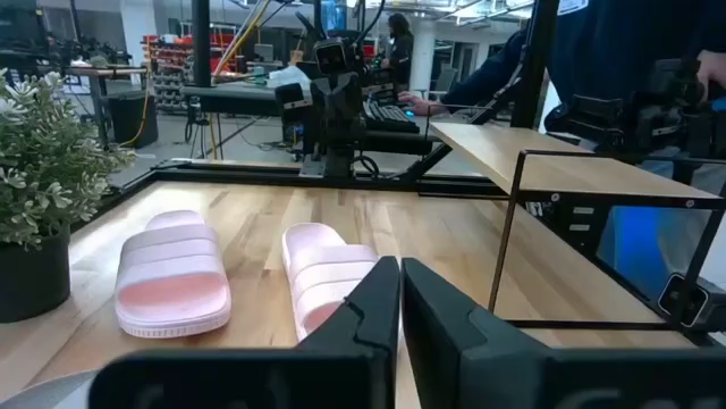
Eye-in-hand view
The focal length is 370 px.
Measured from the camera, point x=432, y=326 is 71 mm away.
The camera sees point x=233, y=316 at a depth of 340 mm.
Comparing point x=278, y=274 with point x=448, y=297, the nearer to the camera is point x=448, y=297.
